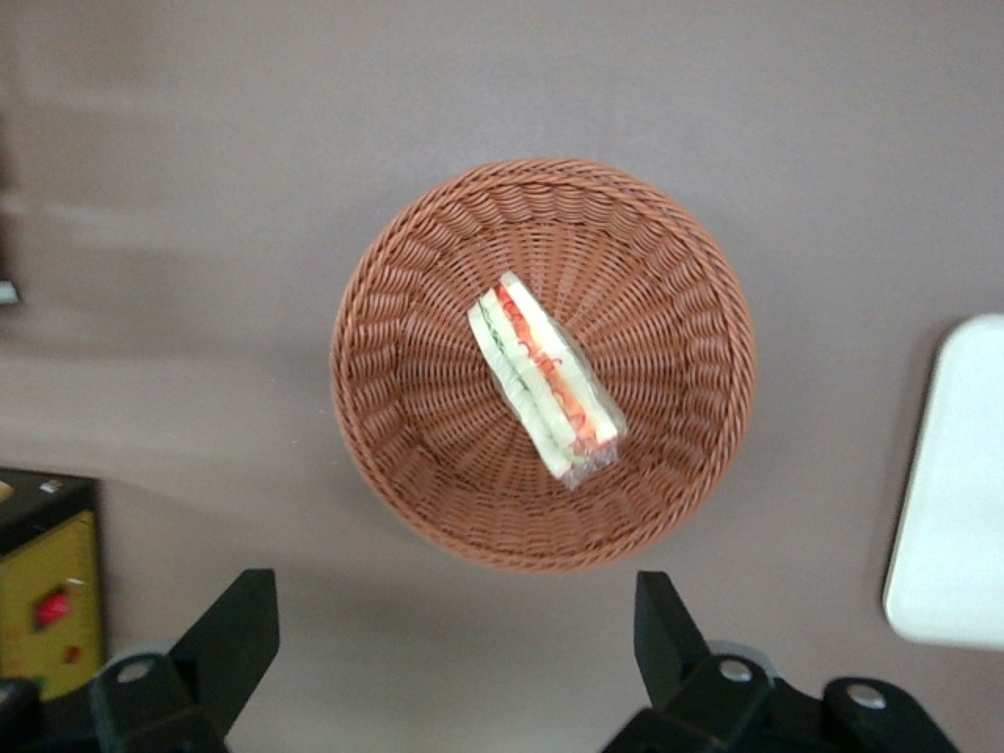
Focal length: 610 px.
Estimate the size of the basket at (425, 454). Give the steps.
Actual span ≈ 29.0 cm
Opposite edges: (331, 364), (753, 364)
Apparent span = 753 - 331 = 422 px
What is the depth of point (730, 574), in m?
0.504
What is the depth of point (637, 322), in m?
0.449
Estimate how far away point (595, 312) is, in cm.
44.8
